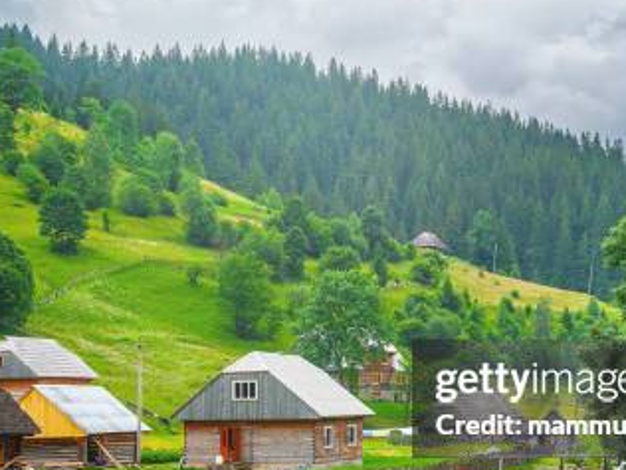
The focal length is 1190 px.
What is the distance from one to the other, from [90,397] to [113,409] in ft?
5.91

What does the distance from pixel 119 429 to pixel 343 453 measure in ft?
47.1

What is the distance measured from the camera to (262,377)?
7185 cm

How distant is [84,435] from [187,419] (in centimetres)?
648

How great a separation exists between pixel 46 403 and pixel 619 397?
40055 millimetres

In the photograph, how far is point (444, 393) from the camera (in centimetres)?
7092

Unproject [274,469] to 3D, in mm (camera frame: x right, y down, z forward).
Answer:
(-2282, 13800, 70108)

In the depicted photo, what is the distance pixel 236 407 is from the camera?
7105 centimetres

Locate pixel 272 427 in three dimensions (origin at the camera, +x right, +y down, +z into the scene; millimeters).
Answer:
(-2432, 11496, 71100)

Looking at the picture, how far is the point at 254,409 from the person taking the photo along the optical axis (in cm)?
7093

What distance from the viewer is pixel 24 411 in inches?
2798

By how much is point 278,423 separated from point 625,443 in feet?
95.8

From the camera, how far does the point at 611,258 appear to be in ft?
153

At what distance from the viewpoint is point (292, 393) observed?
70909 millimetres

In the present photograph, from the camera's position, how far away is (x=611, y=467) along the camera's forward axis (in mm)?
56963

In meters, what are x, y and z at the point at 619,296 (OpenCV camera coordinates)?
(11.88, 2.39, 46.40)

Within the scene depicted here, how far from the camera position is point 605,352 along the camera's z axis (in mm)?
44875

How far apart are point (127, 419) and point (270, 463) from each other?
1232 cm
